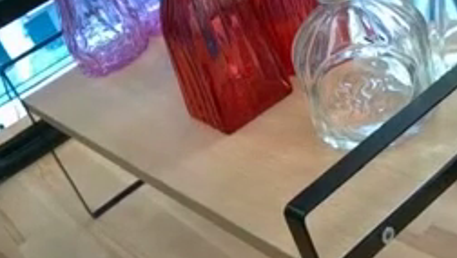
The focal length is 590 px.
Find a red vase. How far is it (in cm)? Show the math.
Location: (229, 71)
Edge pixels: (167, 44), (251, 5)
Span in the image = sqrt((251 - 167)^2 + (44 - 5)^2) = 93 px
Real span: about 5.3 cm
Distance = focal length * real span / span in the image = 590 * 5.3 / 93 = 33.6 cm
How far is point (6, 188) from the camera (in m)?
0.764
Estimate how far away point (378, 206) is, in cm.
25.2
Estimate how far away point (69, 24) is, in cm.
49.9
